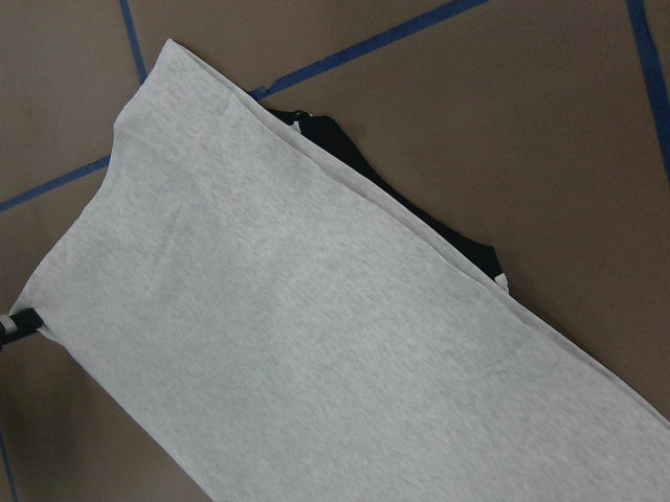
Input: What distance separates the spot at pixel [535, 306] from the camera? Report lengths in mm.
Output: 335 millimetres
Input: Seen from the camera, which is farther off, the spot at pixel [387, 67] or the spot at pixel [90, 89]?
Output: the spot at pixel [90, 89]
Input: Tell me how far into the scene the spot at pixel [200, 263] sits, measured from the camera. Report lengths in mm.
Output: 430 millimetres
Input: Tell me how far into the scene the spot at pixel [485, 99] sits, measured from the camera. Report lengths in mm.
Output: 334 millimetres
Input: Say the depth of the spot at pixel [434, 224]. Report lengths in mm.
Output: 351 millimetres
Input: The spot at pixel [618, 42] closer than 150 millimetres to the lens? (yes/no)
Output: no
